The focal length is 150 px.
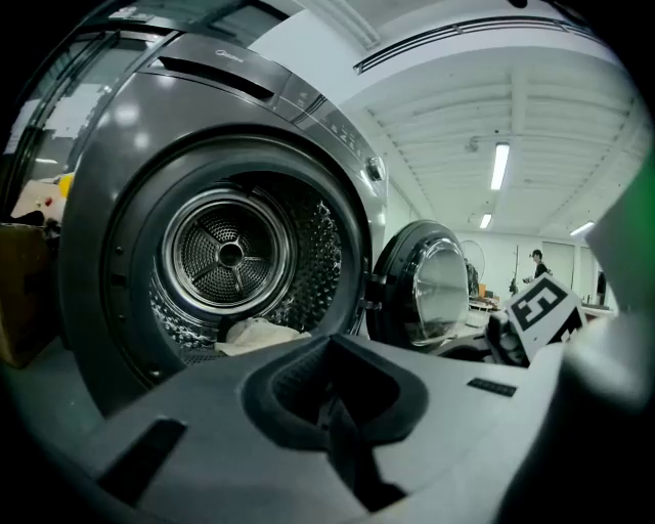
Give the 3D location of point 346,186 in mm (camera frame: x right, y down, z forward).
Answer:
(36, -149, 288)

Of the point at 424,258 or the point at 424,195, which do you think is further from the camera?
the point at 424,195

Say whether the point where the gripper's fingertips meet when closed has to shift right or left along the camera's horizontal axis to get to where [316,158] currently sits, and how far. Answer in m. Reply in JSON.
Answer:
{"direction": "left", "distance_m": 0.027}

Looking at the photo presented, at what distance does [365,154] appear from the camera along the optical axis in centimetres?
31.9

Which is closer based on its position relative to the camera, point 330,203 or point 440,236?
point 330,203

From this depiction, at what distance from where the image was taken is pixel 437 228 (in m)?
0.401

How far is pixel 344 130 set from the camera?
0.246 metres

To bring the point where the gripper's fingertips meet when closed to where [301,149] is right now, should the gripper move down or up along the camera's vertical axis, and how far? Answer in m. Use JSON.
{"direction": "up", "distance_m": 0.224}

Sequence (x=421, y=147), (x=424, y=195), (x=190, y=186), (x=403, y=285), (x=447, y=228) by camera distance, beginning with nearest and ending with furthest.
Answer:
(x=190, y=186) → (x=403, y=285) → (x=447, y=228) → (x=421, y=147) → (x=424, y=195)

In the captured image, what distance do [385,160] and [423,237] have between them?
99.22 inches

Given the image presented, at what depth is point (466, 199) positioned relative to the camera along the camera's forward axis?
2.910m

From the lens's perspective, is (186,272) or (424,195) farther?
(424,195)

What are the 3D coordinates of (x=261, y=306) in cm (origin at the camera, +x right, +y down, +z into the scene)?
(-29.9, 20.2, 64.8)

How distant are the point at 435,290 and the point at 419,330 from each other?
123mm

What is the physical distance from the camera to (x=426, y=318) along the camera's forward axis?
1.137ft

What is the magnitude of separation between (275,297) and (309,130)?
653mm

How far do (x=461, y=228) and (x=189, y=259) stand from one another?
21.783ft

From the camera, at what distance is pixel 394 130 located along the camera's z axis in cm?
178.8

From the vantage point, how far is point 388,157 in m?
2.182

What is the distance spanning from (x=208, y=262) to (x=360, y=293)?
22.01 inches

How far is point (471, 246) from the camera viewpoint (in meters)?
4.001

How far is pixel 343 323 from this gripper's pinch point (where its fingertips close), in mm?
276

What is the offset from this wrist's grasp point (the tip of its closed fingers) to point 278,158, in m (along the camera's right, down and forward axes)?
(-0.077, -0.198, 0.077)

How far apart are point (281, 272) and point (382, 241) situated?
0.476 metres

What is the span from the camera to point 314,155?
221 mm

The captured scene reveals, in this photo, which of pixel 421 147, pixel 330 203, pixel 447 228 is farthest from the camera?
pixel 421 147

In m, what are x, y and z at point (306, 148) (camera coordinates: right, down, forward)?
(-0.033, -0.175, 0.207)
